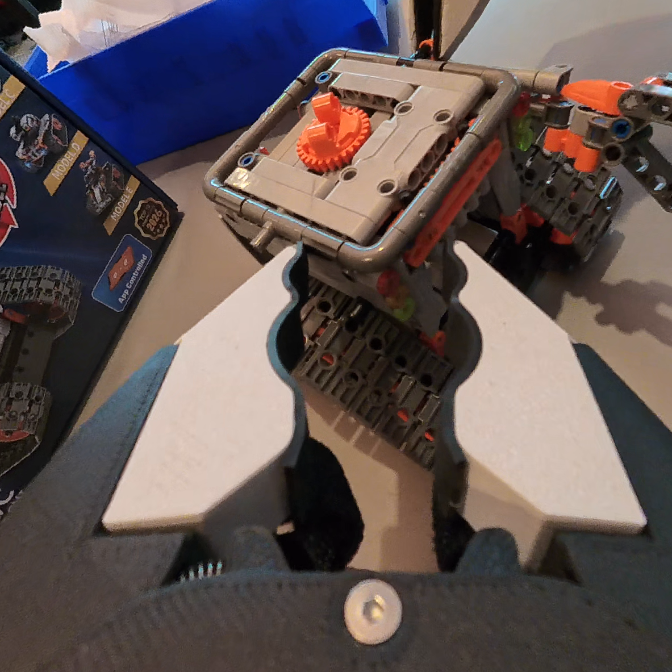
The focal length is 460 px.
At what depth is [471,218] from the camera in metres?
0.20

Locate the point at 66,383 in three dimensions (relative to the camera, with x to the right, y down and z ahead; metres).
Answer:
(-0.171, 0.027, 0.318)

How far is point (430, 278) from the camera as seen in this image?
0.16 metres

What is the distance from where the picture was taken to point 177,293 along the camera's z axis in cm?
34.0

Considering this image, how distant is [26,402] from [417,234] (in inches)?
10.86

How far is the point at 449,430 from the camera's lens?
0.244 ft

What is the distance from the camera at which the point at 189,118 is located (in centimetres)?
38.9

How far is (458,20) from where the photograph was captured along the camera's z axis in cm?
15.4

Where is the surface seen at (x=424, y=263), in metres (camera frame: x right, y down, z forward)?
(0.031, -0.026, 0.152)

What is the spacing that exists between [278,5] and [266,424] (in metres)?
0.32

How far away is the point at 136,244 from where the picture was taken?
34.6 cm

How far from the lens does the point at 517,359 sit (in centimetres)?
8.6

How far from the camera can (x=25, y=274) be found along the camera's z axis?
28.9 cm

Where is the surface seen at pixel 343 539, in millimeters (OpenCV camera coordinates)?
(5, 90, 218)
